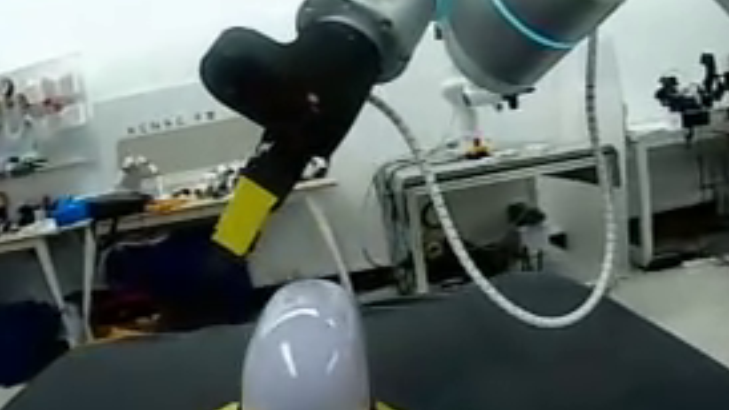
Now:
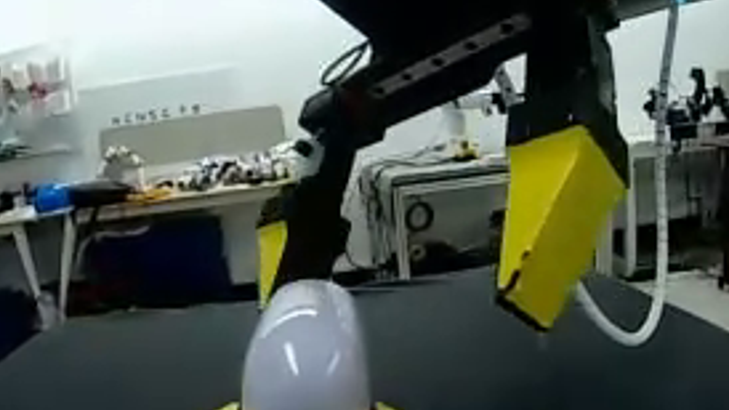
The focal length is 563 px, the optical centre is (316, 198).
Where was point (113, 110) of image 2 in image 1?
[128, 120]
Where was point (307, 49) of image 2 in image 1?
hidden
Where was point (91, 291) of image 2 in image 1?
[115, 300]
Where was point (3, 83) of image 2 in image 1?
[18, 99]
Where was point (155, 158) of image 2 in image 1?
[172, 166]
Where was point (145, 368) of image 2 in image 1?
[152, 394]
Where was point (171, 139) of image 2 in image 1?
[187, 147]
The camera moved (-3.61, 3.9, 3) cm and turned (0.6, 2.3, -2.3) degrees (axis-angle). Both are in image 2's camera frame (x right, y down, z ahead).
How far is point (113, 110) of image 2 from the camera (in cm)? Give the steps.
Same point in image 1: (128, 120)
Lens distortion: too large to triangulate
Depth ~ 303.6 cm
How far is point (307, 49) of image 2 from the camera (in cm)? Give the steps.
Same point in image 1: hidden, so can't triangulate
Depth ~ 304.7 cm
